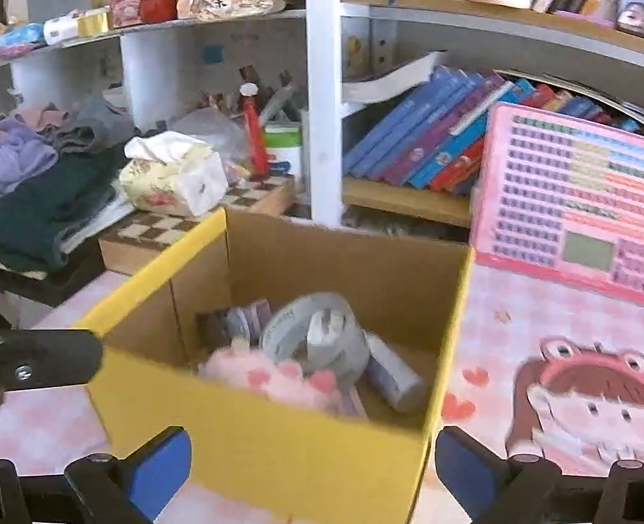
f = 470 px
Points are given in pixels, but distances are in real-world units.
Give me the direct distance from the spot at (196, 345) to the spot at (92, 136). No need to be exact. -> I get 430 mm.
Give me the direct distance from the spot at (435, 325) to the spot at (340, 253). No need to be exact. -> I get 109 mm.
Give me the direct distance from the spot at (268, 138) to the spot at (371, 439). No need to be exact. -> I get 614 mm.
